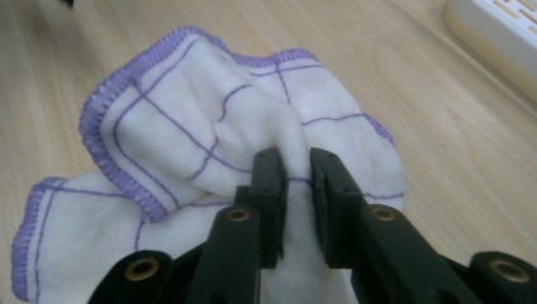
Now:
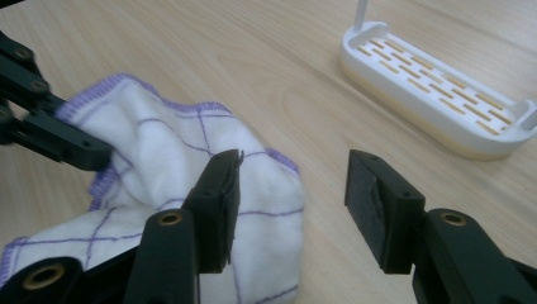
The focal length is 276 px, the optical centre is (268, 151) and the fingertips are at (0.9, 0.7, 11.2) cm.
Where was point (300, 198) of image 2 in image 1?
[404, 180]
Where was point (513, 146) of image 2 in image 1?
out of view
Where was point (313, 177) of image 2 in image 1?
[411, 155]
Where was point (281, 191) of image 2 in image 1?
[385, 168]
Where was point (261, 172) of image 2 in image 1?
[361, 141]
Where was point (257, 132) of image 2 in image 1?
[348, 87]
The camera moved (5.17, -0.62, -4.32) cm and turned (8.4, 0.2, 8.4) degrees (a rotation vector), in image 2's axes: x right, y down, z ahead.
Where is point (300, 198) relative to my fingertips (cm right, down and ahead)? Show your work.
In image 1: (404, 180)
Lens distortion: small
With the camera's turn undone = (404, 180) rotated by (-8.4, -0.2, -8.4) degrees = (411, 201)
Parallax in x = 411 − 300 = 111 px
Pixels from centre = 411 − 268 = 143 px
Depth = (focal length × move right − pixels from centre × move ahead) / parallax = (276 × 5.17 − 143 × (-4.32)) / 111 = (1426.92 − (-617.76)) / 111 = 2044.68 / 111 = 18.4 cm
Right of the camera = (x − centre x) × depth / focal length = (300 − 268) × 18.4 / 276 = 2.1 cm
Down from the camera = (y − centre y) × depth / focal length = (198 − 151) × 18.4 / 276 = 3.1 cm
Offset = (right, down, depth) − fingertips = (2.1, 3.1, 18.4) − (0.9, 0.7, 11.2) = (1.2, 2.4, 7.2) cm
Between the fingers? no
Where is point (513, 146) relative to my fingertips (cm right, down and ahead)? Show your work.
In image 1: out of view, so can't triangulate
Depth ≈ 18.9 cm
Right of the camera ≈ 17.0 cm
Down from the camera ≈ -0.4 cm
Offset = (right, down, depth) − fingertips = (17.0, -0.4, 18.9) − (0.9, 0.7, 11.2) = (16.1, -1.1, 7.7) cm
Between the fingers? no
